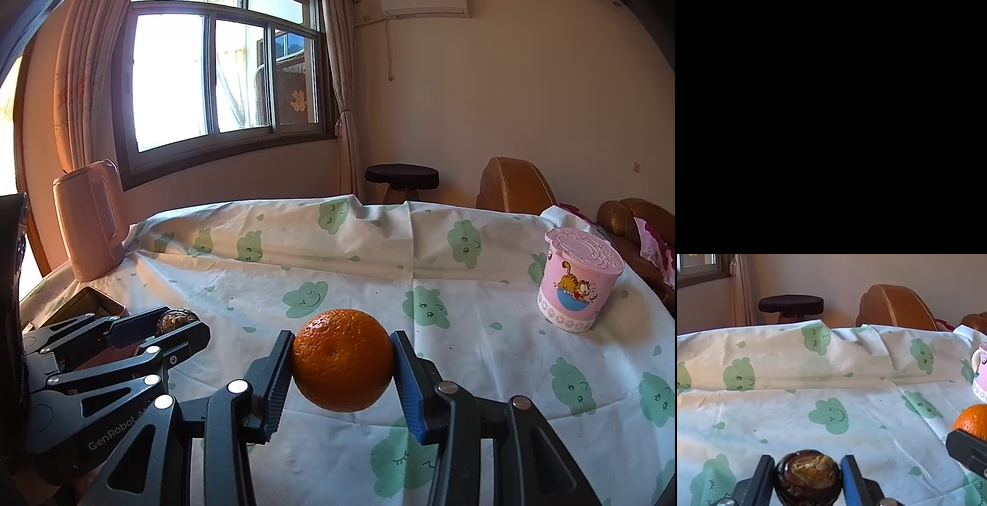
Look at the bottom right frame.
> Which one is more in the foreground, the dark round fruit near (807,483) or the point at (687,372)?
the dark round fruit near (807,483)
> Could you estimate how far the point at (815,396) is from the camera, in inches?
11.1in
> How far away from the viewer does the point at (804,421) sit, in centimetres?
24.1cm
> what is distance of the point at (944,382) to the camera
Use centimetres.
35.1cm
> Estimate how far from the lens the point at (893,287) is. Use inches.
54.1in
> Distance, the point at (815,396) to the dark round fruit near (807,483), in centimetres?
18.8cm
